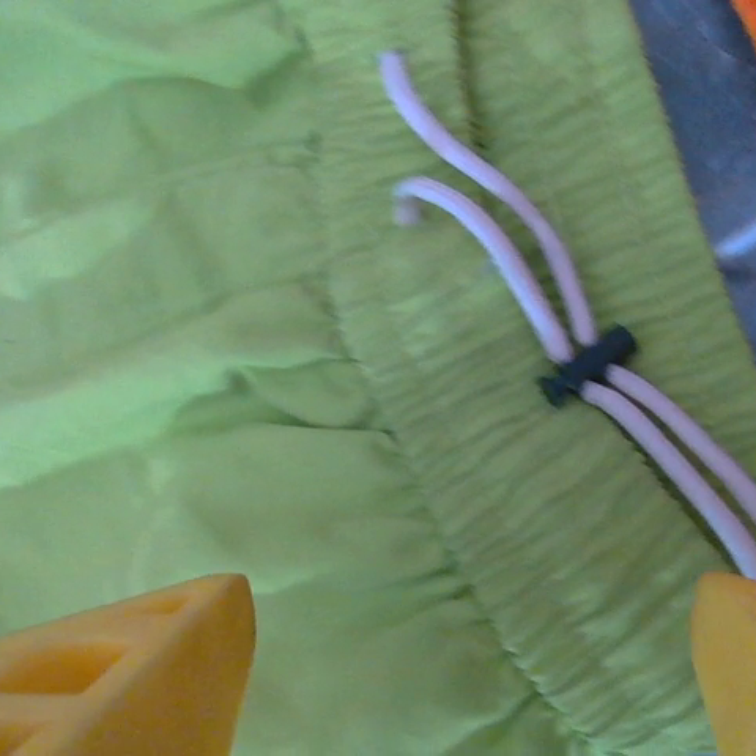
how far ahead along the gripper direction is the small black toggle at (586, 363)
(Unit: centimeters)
about 5.8 cm
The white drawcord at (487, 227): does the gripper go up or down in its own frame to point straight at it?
up
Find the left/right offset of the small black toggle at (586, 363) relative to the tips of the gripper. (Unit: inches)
1.0 in right
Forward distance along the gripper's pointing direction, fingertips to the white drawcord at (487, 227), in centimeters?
about 7.7 cm
